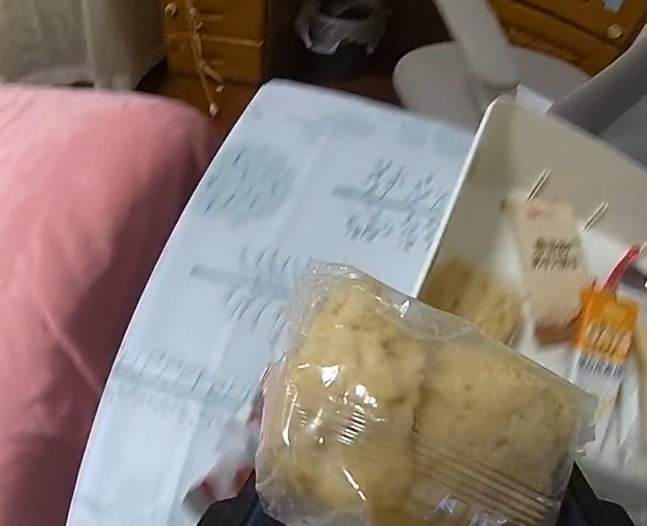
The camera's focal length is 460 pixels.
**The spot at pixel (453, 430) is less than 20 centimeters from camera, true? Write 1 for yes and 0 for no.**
1

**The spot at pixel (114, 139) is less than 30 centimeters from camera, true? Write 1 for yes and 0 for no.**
0

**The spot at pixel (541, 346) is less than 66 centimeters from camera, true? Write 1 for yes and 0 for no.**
1

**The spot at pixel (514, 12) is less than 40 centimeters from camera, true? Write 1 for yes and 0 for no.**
0

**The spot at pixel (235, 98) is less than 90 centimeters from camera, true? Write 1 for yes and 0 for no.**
0

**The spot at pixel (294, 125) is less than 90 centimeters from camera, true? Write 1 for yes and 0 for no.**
1

